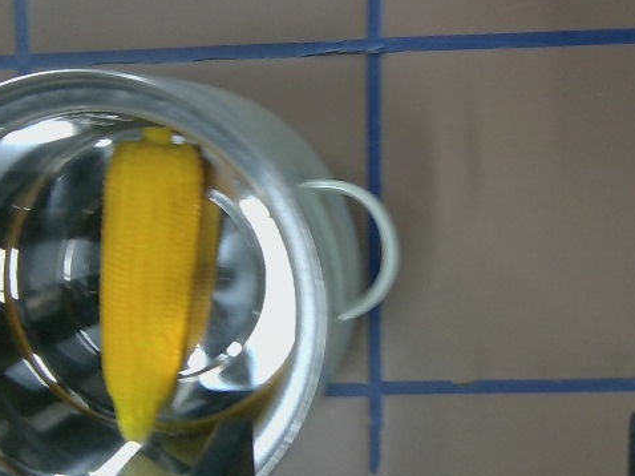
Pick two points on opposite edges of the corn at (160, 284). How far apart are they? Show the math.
True size ≈ 6.4 cm
Edges: (101, 284), (211, 284)
Size in pixels = 211 − 101 = 110 px
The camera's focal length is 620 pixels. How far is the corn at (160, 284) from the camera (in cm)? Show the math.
Distance from the camera = focal length × true size ÷ size in pixels = 620 × 6.4 ÷ 110 = 36.1 cm
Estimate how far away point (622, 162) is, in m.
0.41
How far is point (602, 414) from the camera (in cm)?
43.0
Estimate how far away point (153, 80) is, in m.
0.29
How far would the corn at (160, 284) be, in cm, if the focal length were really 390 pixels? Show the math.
Distance from the camera = focal length × true size ÷ size in pixels = 390 × 6.4 ÷ 110 = 22.7 cm
